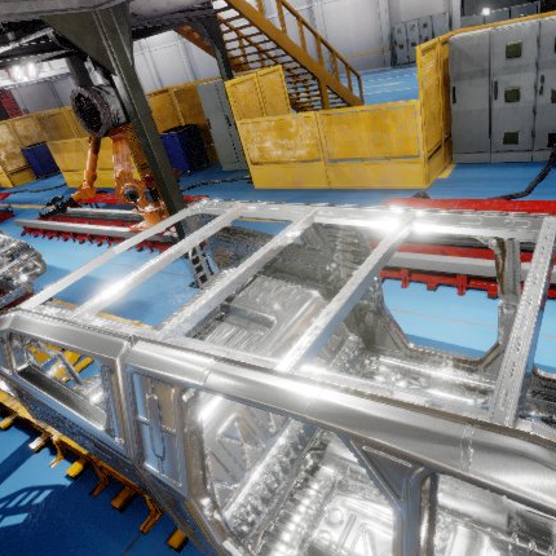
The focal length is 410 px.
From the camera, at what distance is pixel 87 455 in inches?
140

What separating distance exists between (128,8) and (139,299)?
3600mm

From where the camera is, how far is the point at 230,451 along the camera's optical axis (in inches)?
95.5

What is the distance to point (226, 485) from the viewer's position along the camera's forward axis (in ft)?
7.72

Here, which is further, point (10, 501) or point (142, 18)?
point (142, 18)

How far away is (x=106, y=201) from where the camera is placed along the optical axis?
9342 millimetres

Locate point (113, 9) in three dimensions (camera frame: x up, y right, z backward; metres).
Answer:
(2.79, -1.69, -4.46)

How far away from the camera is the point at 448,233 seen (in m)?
1.97

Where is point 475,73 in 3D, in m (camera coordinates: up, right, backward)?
(3.52, 3.41, -6.76)

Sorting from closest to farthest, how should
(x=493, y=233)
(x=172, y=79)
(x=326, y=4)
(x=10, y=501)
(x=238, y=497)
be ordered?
1. (x=493, y=233)
2. (x=238, y=497)
3. (x=10, y=501)
4. (x=326, y=4)
5. (x=172, y=79)

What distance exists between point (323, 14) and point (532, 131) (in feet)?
71.5

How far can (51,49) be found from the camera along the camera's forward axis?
8.04 metres

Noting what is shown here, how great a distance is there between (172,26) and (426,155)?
626 cm

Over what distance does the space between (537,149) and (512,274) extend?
6101 mm

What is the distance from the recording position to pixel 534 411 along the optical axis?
256 cm

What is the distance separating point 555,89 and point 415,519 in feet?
24.6

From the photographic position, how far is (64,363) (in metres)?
2.89

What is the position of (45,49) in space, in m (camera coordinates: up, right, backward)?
(4.19, -4.20, -8.00)

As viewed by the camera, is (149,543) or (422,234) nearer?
(149,543)

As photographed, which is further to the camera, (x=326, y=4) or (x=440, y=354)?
(x=326, y=4)

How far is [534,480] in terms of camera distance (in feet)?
2.93

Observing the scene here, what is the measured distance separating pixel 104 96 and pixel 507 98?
6218 mm

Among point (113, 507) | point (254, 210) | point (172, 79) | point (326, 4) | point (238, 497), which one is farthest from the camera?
point (172, 79)
